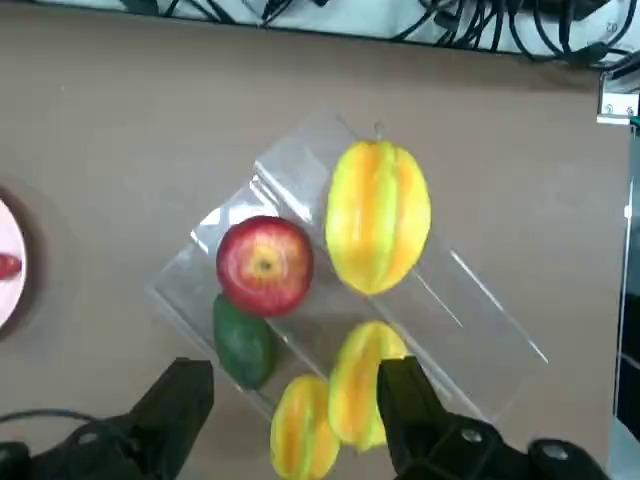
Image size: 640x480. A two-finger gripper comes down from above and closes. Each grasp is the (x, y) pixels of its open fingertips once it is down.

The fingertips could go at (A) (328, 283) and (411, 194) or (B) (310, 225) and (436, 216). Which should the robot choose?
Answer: B

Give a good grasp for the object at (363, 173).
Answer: [[310, 207], [435, 231]]

